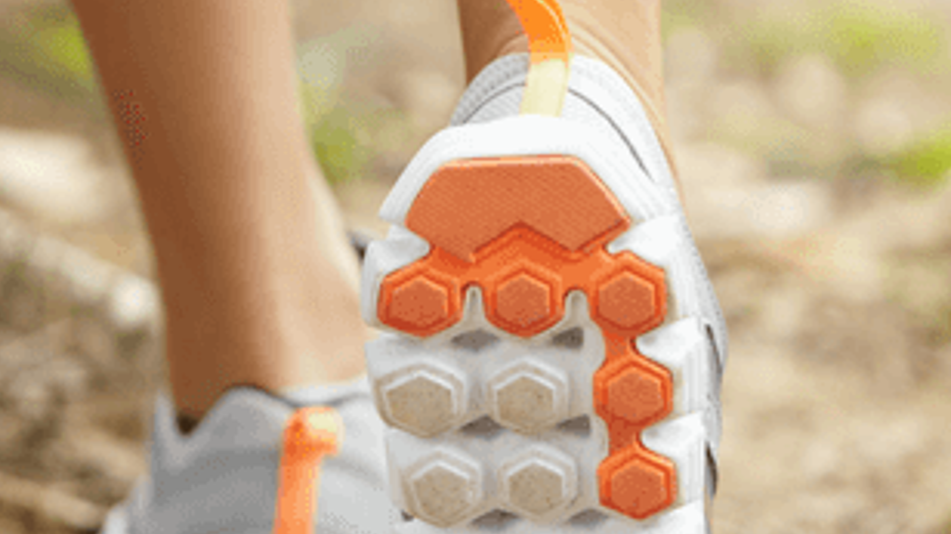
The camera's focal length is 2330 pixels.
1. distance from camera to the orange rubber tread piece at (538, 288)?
Around 519 millimetres
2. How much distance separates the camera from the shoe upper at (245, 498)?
Around 713 millimetres
